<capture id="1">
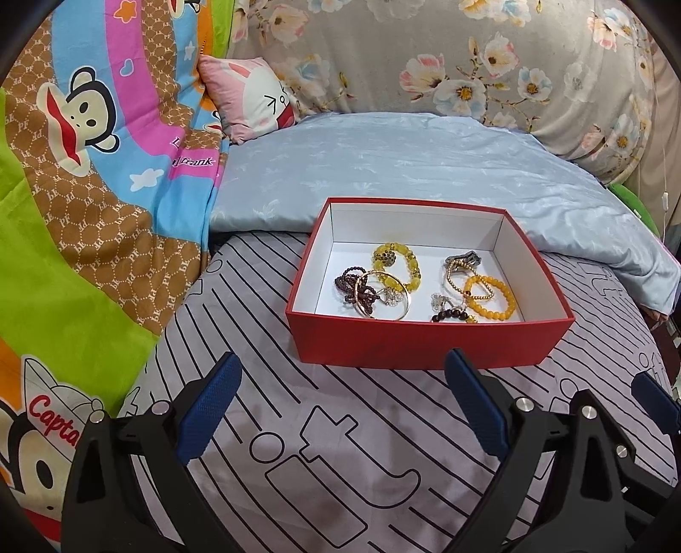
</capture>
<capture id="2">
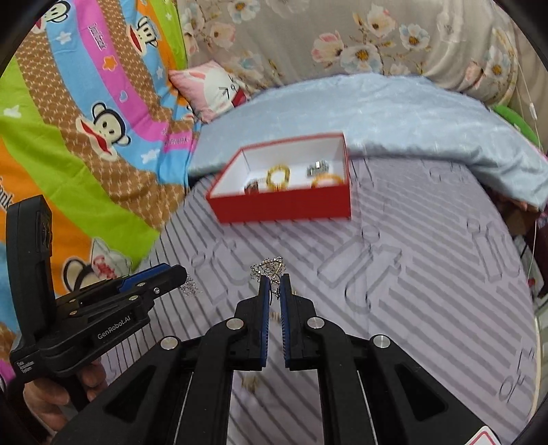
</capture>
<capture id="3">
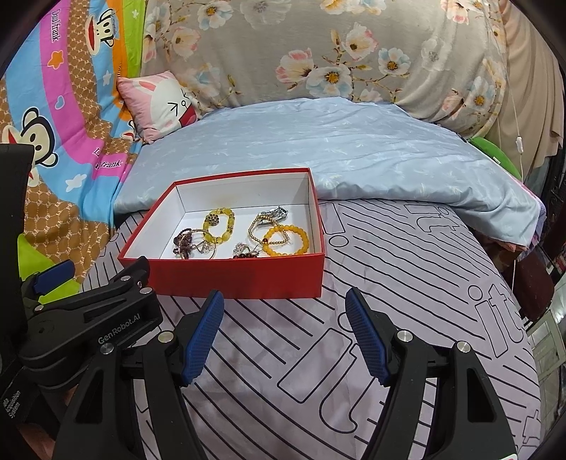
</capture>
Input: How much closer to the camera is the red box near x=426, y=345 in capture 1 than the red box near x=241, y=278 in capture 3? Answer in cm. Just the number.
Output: 3.0
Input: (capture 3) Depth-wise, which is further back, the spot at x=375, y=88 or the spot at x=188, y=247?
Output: spot at x=375, y=88
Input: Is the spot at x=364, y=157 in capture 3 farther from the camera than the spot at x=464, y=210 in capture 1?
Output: yep
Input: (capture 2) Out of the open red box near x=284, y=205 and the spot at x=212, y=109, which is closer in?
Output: open red box near x=284, y=205
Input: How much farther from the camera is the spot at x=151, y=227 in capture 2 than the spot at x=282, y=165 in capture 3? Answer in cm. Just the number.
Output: 7.7
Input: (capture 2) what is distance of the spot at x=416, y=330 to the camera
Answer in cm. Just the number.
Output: 16.9
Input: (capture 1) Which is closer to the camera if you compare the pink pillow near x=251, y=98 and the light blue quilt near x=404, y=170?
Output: light blue quilt
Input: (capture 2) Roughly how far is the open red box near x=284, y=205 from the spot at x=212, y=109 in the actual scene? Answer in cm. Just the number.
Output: 83.1
